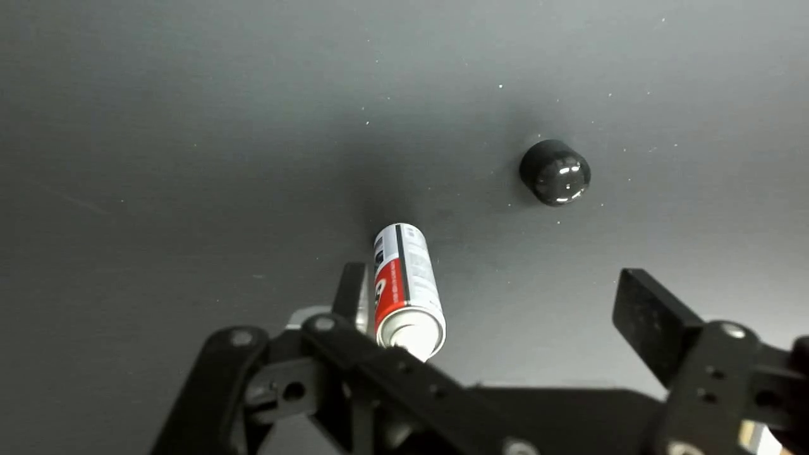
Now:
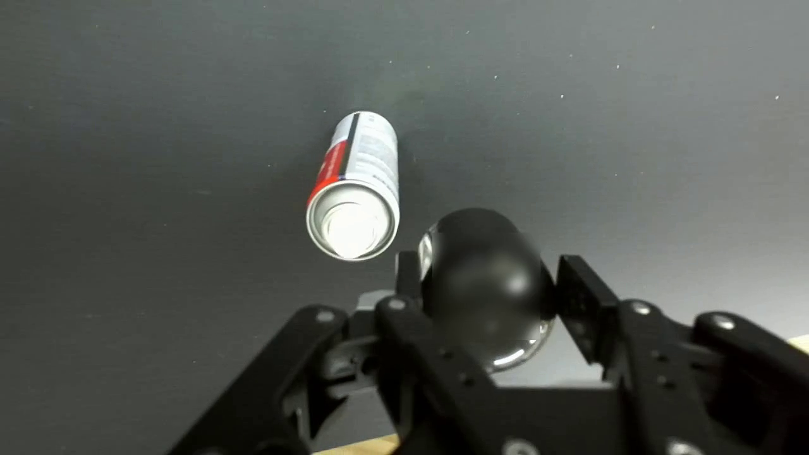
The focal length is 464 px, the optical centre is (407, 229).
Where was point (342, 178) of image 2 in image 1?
[407, 304]
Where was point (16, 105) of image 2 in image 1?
[112, 195]
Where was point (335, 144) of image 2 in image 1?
[388, 260]
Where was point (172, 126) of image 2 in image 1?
[242, 221]
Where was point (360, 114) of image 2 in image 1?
[401, 226]
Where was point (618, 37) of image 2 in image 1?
[606, 185]
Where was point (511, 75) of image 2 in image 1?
[522, 205]
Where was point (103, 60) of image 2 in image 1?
[196, 168]
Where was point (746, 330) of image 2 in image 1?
on the gripper
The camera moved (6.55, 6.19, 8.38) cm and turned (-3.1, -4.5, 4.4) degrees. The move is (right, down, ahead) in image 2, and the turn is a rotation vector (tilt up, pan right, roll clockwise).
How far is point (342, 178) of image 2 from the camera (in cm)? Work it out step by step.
Same point in image 1: (407, 304)
Lens distortion: small
Corrected for the turn = (407, 304) rotated by (3.1, 4.5, -4.4) degrees = (448, 277)
Shift in x = 448 - 342 = 106 px
Pixels from centre = 448 - 407 = 41 px
Depth = (focal length * move right - pixels from centre * move ahead) / shift = (464 * 6.55 - 41 * 8.38) / 106 = (3039.2 - 343.58) / 106 = 2695.62 / 106 = 25.4 cm
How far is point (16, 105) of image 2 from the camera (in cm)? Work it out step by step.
Same point in image 1: (112, 195)
Lens distortion: small
Corrected for the turn = (112, 195) rotated by (3.1, 4.5, -4.4) degrees = (157, 192)
Shift in x = 157 - 16 = 141 px
Pixels from centre = 157 - 407 = -250 px
Depth = (focal length * move right - pixels from centre * move ahead) / shift = (464 * 6.55 - (-250) * 8.38) / 141 = (3039.2 - (-2095)) / 141 = 5134.2 / 141 = 36.4 cm
